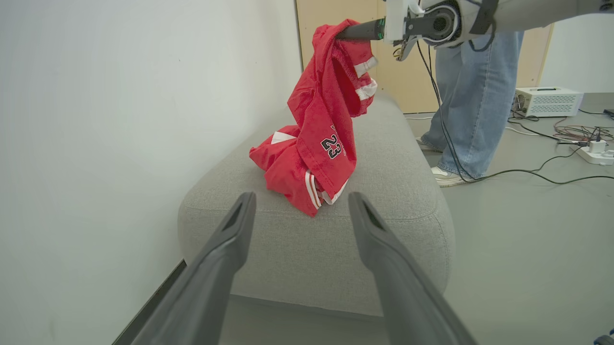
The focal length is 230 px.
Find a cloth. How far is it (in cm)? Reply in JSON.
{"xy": [476, 74], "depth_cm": 80.9}
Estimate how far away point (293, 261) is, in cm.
44.7
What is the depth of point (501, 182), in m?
1.022
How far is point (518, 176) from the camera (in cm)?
104.9
